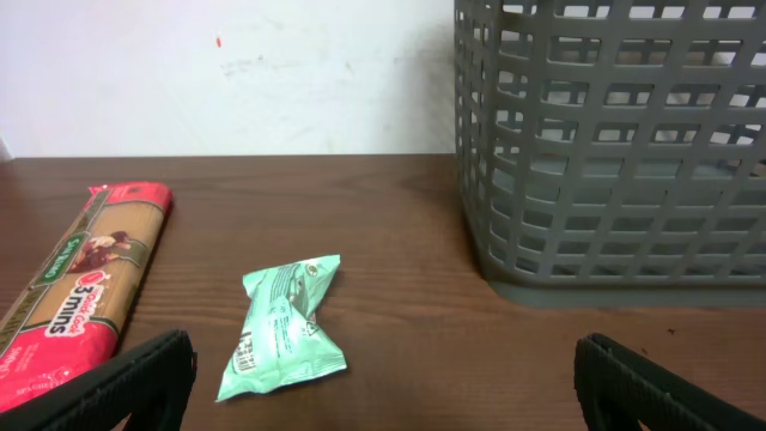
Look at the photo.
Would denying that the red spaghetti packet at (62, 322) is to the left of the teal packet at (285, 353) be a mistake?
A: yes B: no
A
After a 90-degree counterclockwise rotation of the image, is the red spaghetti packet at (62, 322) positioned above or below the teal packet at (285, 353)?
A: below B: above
A
